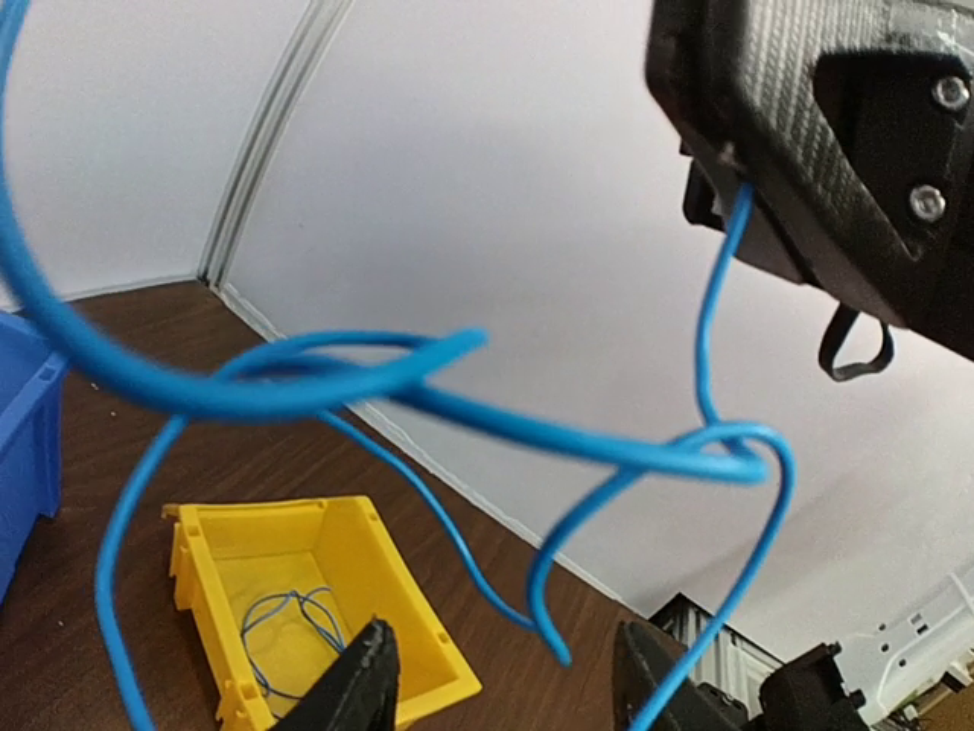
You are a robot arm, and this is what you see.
What lateral offset separates the yellow bin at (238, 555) from the gripper's fingertips (cm)? Round it. -> left: 18 centimeters
would 30 centimeters of forward travel leave the gripper short of the yellow bin -> no
